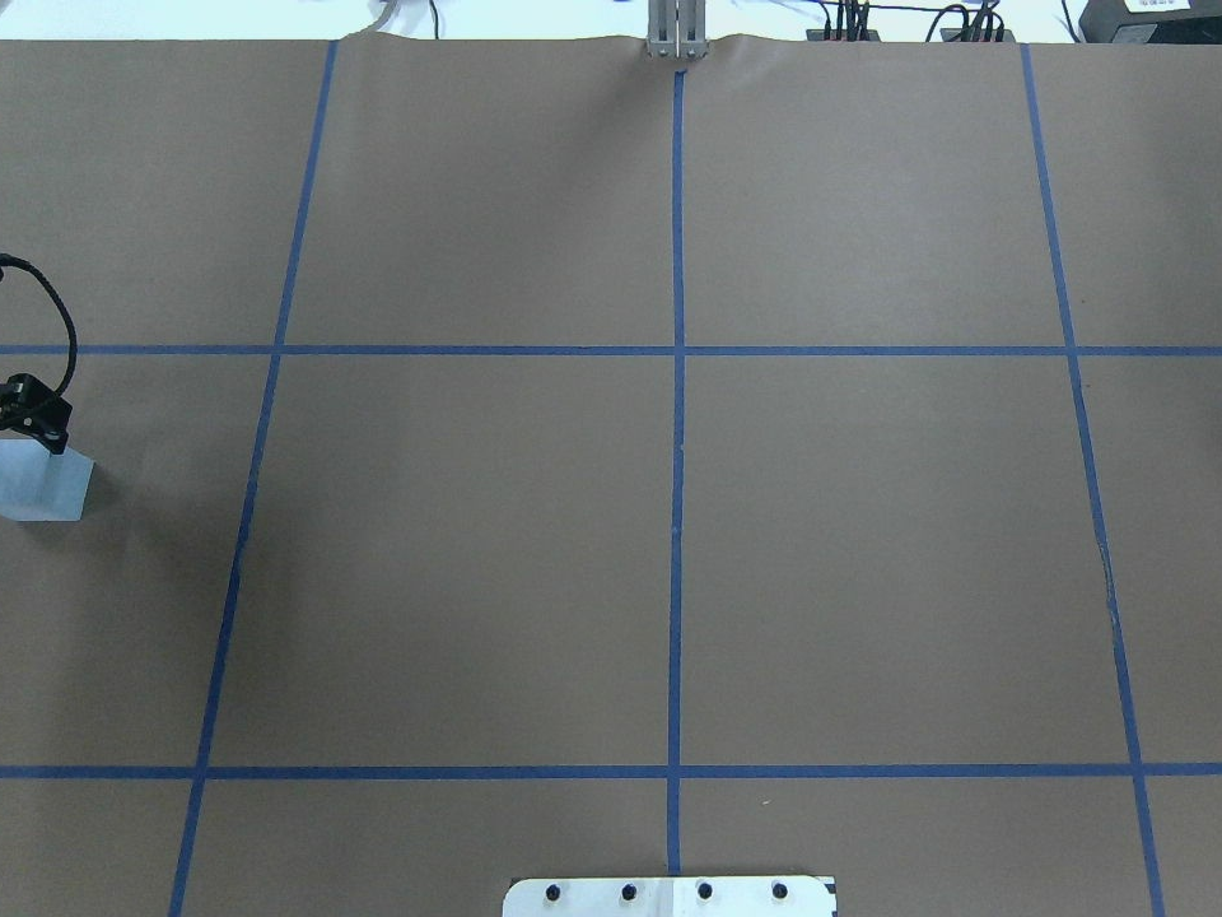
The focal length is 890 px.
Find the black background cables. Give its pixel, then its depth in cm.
(853, 15), 113.1 cm
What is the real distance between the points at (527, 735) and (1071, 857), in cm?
46.6
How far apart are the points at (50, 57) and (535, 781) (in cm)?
99.4
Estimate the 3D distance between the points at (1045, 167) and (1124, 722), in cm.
59.0
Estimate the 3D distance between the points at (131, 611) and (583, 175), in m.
0.616
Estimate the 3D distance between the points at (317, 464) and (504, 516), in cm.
19.1
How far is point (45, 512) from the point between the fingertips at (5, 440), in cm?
7.1
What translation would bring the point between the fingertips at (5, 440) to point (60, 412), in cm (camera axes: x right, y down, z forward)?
7.7, -2.3, -4.0
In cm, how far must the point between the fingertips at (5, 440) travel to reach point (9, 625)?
16.5
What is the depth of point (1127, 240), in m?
0.950
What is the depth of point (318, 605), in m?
0.804
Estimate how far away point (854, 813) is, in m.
0.751
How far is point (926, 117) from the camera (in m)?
1.012
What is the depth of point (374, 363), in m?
0.892
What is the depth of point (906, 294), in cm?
93.0
